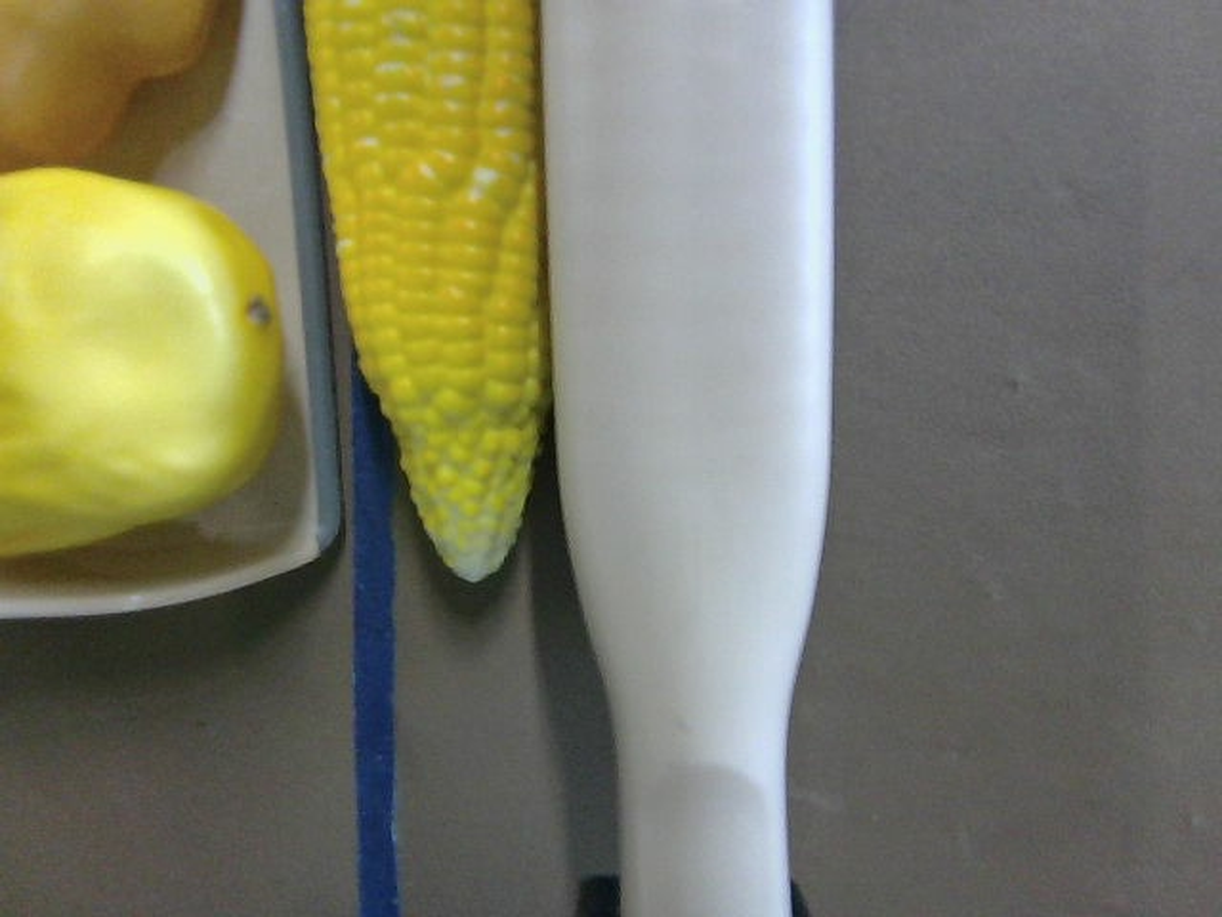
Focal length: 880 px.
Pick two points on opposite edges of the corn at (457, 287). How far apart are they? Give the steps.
Real size: about 3.5 cm
Edge pixels: (344, 292), (538, 284)
Apparent size = sqrt((538 - 344)^2 + (292 - 284)^2) = 194 px
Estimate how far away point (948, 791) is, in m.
0.18
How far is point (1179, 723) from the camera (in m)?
0.17
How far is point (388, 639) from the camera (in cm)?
19.7
